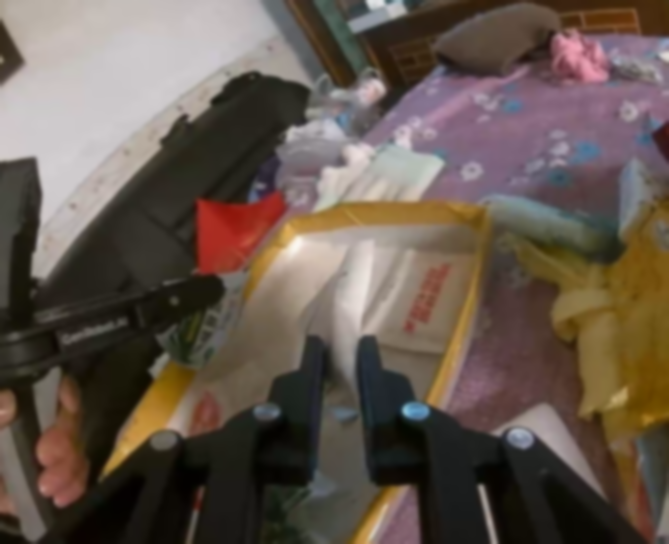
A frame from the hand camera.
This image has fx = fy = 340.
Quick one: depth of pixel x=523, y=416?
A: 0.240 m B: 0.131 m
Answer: B: 0.131 m
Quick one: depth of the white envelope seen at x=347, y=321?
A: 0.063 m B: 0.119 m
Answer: B: 0.119 m
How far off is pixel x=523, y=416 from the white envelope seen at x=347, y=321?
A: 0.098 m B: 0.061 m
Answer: A: 0.098 m
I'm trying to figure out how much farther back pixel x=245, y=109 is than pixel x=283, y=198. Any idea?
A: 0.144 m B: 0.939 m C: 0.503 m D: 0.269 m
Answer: D: 0.269 m
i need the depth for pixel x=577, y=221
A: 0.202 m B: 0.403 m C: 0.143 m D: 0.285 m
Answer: C: 0.143 m
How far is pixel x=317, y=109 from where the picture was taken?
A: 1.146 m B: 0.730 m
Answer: A: 1.146 m
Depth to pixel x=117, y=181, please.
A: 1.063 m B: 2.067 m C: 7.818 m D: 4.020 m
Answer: A: 1.063 m
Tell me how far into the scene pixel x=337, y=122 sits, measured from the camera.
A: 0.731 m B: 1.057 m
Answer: B: 1.057 m
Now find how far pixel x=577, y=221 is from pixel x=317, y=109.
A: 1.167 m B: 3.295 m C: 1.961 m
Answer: A: 1.167 m
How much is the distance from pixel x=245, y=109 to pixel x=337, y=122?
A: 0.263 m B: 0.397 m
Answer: B: 0.397 m
